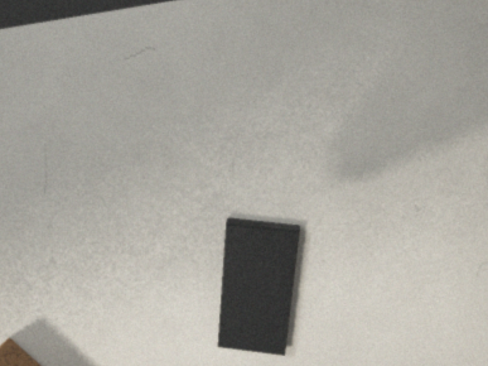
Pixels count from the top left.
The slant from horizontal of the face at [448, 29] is 0 degrees.
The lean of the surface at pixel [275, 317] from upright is 90 degrees.
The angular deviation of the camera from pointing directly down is 20 degrees.
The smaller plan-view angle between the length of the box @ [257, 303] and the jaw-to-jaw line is 84 degrees.
